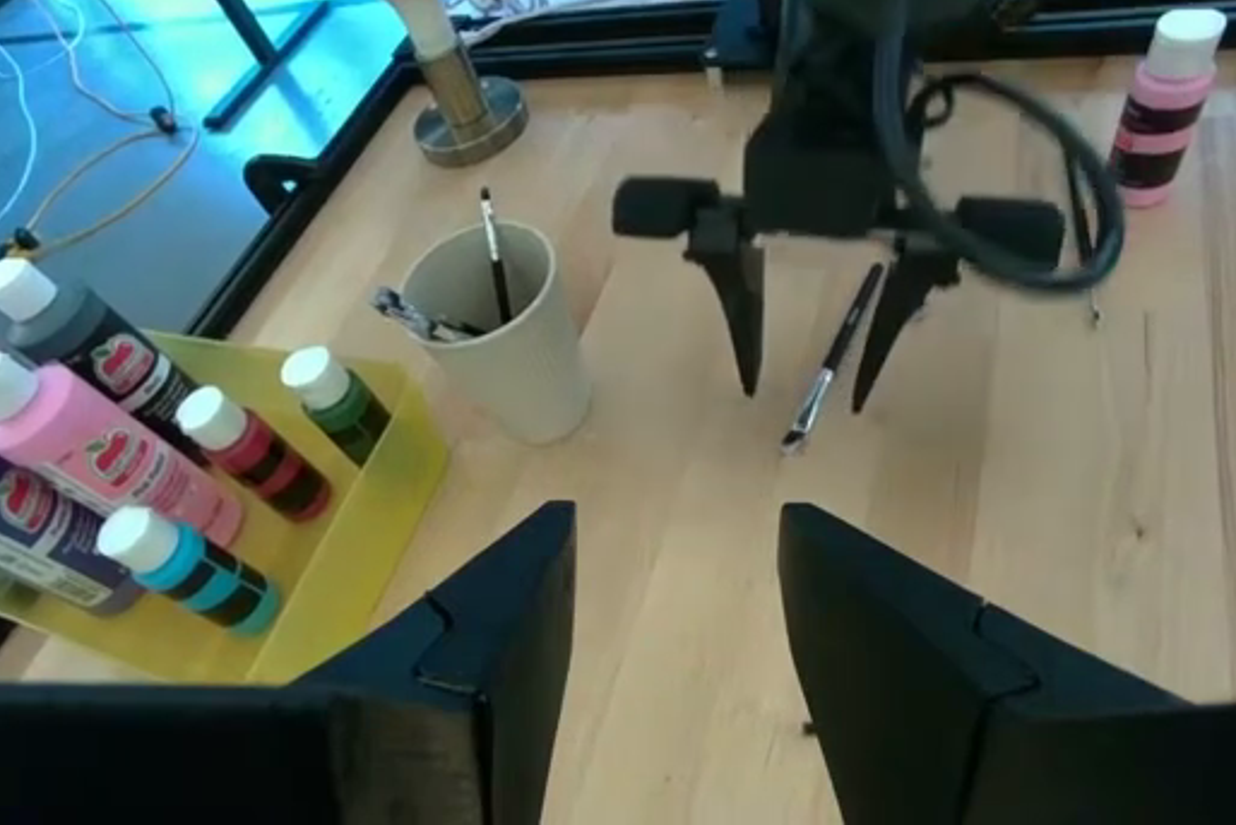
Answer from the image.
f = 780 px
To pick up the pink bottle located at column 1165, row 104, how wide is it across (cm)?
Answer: 3.4 cm
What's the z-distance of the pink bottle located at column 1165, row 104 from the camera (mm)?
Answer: 383 mm
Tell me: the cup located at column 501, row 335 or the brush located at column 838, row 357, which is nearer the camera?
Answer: the cup
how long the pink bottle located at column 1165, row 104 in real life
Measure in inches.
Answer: 4.0 in
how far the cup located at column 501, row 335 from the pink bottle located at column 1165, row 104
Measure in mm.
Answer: 347 mm
